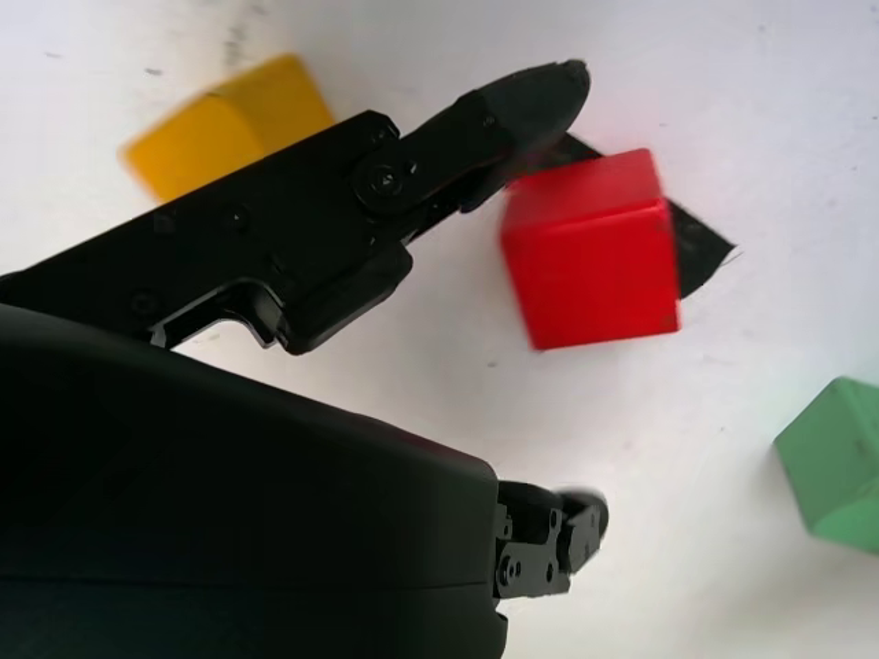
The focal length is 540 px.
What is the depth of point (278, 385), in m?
0.298
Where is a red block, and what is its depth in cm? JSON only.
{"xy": [587, 240], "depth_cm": 15.0}
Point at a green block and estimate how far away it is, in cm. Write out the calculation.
Position in the image: (828, 449)
Edges: (826, 386), (826, 538)
Span in the image = 538 - 386 = 152 px
Real span ≈ 6.2 cm
Distance from the camera = focal length × real span / span in the image = 540 × 6.2 / 152 = 22.0 cm
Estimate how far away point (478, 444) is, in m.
0.297
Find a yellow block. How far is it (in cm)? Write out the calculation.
Position in the image: (269, 106)
Edges: (138, 174), (314, 85)
Span in the image = √((314 - 138)² + (174 - 85)²) = 197 px
Real span ≈ 6.4 cm
Distance from the camera = focal length × real span / span in the image = 540 × 6.4 / 197 = 17.5 cm
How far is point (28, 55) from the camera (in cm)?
20.3
